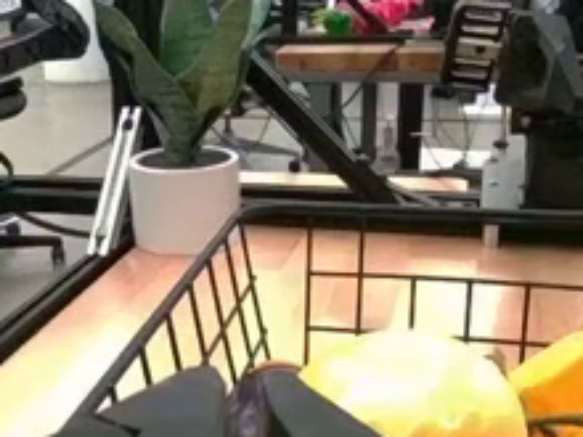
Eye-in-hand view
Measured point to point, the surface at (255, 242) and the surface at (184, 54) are 7.1 inches apart.
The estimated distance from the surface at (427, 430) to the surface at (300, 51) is 65.4 inches.
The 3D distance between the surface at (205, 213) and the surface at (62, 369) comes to 9.5 inches.
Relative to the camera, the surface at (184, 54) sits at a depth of 27.2 inches.
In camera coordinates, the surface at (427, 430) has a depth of 10.3 inches.
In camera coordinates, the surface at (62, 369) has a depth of 21.0 inches.
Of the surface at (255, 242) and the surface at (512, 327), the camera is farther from the surface at (255, 242).
